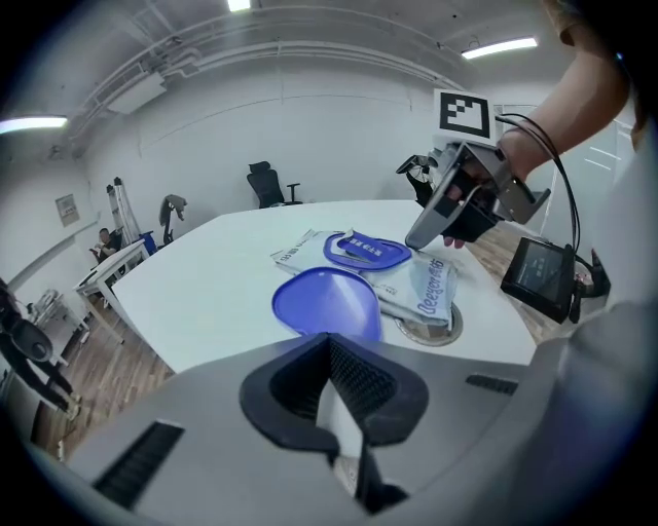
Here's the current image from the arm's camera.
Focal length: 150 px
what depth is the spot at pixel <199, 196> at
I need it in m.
2.0
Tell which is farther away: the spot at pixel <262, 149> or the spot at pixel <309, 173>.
spot at pixel <309, 173>
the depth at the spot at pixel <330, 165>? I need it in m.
2.5
